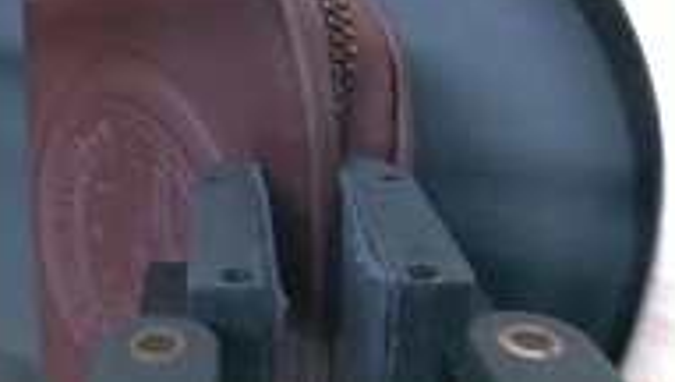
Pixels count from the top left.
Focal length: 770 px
**Question:** As seen in the photo, which lies farther from the camera: the surface at column 669, row 8 or the surface at column 30, row 323?
**Answer:** The surface at column 30, row 323 is further away.

**Question:** I want to know how far the surface at column 447, row 242 is from the camera.
**Answer:** Roughly 8.7 cm from the viewpoint.

**Question:** how far away is the surface at column 422, row 153 from the camera in this shot
**Answer:** It's 15.9 cm away.

